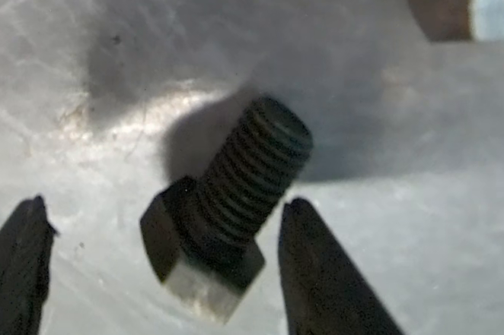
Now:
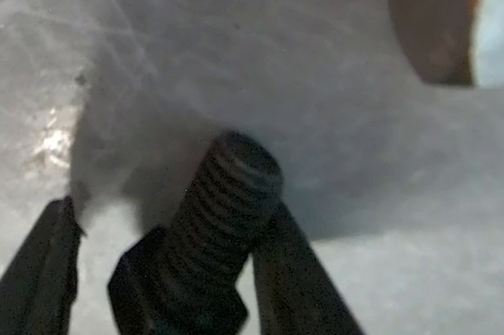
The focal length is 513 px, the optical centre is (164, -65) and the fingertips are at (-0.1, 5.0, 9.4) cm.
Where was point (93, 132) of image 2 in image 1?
[126, 88]
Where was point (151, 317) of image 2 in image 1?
[183, 252]
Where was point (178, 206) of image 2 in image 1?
[211, 158]
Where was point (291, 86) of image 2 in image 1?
[310, 50]
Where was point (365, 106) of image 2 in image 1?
[379, 70]
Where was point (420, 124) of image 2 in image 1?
[430, 87]
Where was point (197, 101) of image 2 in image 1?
[222, 61]
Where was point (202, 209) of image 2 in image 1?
[236, 161]
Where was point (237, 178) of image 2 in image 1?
[273, 137]
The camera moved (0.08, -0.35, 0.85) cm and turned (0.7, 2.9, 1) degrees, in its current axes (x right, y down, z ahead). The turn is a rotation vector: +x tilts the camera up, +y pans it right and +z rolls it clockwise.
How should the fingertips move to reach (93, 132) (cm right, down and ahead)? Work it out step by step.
In image 1: (126, 88)
Lens distortion: small
With the camera's turn undone = (126, 88) rotated by (-0.7, -2.9, -1) degrees = (102, 96)
Parallax in y = 96 - 132 = -36 px
Pixels from centre = 96 - (-65) = 161 px
Depth = (focal length * move down - pixels from centre * move ahead) / parallax = (513 * (-0.35) - 161 * 0.85) / (-36) = (-179.55 - 136.85) / (-36) = -316.4 / (-36) = 8.8 cm
Right of the camera ~ -1.2 cm
Down from the camera ~ 3.2 cm
Offset = (right, down, depth) - fingertips = (-1.2, 3.2, 8.8) - (-0.1, 5.0, 9.4) = (-1.1, -1.8, -0.6) cm
Between the fingers? no
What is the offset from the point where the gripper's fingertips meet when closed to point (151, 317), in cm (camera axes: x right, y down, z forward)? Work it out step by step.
In image 1: (183, 252)
Lens distortion: small
With the camera's turn undone = (183, 252) rotated by (-0.7, -2.9, -1) degrees = (163, 260)
Parallax in y = 260 - 317 = -57 px
Pixels from centre = 260 - (-65) = 325 px
Depth = (focal length * move down - pixels from centre * move ahead) / parallax = (513 * (-0.35) - 325 * 0.85) / (-57) = (-179.55 - 276.25) / (-57) = -455.8 / (-57) = 8.0 cm
Right of the camera ~ -0.2 cm
Down from the camera ~ 5.6 cm
Offset = (right, down, depth) - fingertips = (-0.2, 5.6, 8.0) - (-0.1, 5.0, 9.4) = (-0.1, 0.6, -1.4) cm
Between the fingers? yes
